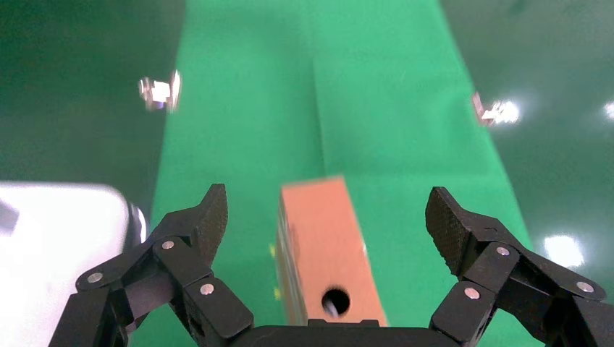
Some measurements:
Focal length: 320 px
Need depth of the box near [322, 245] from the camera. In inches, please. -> 8.8 inches or so.
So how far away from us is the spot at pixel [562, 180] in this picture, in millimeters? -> Close to 570 millimeters.
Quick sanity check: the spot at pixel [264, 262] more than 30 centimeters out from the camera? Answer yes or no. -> Yes
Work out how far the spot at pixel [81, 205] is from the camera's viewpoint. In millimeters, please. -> It's 506 millimeters away.
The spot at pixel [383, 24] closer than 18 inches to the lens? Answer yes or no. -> No
